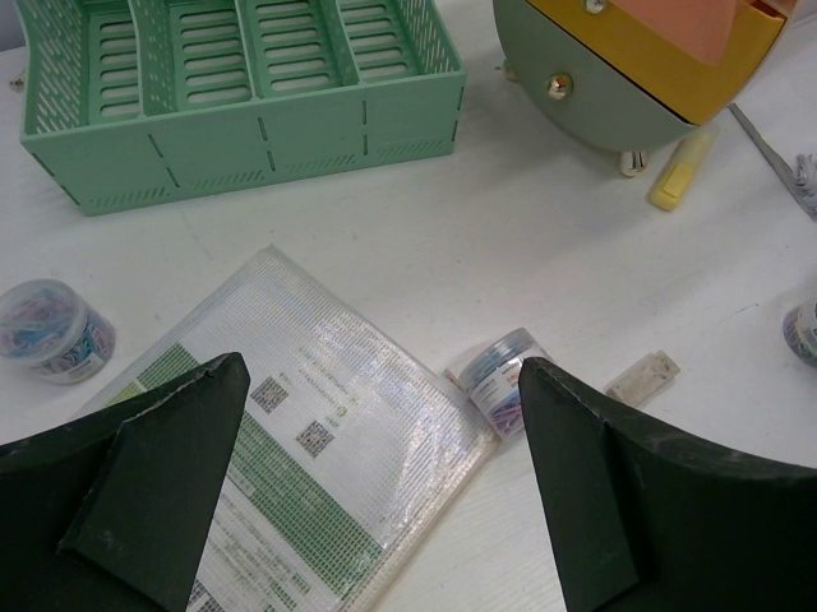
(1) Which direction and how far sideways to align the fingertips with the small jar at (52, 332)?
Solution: The side offset from the fingertips to the small jar at (52, 332) works out to 8.7 inches left.
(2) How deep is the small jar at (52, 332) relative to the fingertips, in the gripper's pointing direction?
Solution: Moving straight along its axis, the tool tip reaches the level of the small jar at (52, 332) after 4.4 inches.
